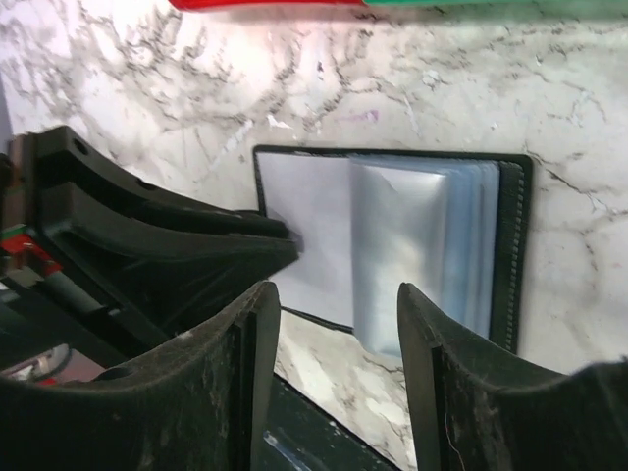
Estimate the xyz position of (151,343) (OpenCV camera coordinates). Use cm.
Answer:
(-7.4, 5.0, 20.1)

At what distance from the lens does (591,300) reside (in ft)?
0.493

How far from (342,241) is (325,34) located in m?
0.103

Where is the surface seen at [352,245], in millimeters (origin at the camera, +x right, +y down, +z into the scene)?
(20, 5, 215)

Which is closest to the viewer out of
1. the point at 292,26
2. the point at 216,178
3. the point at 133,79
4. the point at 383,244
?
the point at 383,244

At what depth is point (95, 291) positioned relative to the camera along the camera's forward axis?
6.80 inches

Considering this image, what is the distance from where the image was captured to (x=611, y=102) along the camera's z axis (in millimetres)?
131

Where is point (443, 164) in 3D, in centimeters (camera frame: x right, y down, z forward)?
(5.3, -2.9, 17.0)

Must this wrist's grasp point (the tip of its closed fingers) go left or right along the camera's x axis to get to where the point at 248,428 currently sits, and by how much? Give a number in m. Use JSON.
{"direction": "left", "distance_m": 0.025}

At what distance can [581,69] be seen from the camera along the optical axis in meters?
0.134

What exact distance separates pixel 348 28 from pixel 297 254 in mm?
119

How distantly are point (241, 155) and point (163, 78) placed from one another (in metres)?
0.093

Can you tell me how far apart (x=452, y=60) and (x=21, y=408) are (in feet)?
0.559

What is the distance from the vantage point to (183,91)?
0.294m

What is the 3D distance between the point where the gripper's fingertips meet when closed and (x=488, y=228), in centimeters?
6.8

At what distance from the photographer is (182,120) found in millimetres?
305

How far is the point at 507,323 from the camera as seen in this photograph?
172 mm

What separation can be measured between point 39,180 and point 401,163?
142mm

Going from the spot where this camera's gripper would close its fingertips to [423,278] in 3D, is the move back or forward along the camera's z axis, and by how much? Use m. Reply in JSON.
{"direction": "forward", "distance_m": 0.037}

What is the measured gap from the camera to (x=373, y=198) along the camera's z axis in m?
0.192

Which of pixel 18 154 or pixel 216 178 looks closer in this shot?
pixel 18 154

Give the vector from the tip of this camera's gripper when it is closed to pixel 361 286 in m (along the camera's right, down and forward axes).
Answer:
(0.016, 0.006, 0.064)

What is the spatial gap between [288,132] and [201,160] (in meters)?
0.091

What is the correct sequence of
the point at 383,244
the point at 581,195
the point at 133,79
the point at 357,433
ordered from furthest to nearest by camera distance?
the point at 133,79, the point at 357,433, the point at 383,244, the point at 581,195

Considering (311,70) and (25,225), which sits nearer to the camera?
(25,225)

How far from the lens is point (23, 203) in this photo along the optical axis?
0.155 metres

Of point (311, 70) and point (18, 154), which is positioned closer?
point (18, 154)
